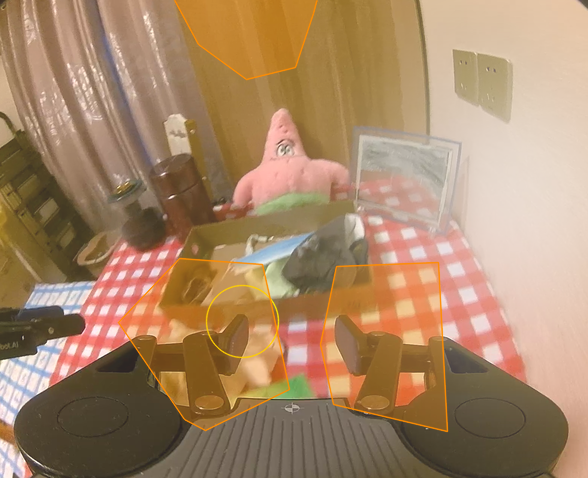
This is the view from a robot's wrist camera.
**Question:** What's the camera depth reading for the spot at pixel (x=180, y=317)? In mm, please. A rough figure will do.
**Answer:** ~415 millimeters

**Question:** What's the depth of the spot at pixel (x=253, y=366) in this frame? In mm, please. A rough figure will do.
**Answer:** ~335 millimeters

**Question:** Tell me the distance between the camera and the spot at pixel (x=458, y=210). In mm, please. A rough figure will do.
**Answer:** ~506 millimeters

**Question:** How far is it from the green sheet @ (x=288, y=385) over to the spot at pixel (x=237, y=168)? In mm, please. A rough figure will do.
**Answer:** ~546 millimeters

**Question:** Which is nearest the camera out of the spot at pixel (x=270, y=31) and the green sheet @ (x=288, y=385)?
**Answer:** The green sheet @ (x=288, y=385)

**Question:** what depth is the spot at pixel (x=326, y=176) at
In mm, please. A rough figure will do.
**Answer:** ~558 millimeters

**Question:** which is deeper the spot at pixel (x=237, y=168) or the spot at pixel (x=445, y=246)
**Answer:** The spot at pixel (x=237, y=168)

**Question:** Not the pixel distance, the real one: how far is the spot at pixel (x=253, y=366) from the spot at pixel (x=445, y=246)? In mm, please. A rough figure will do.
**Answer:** ~381 millimeters

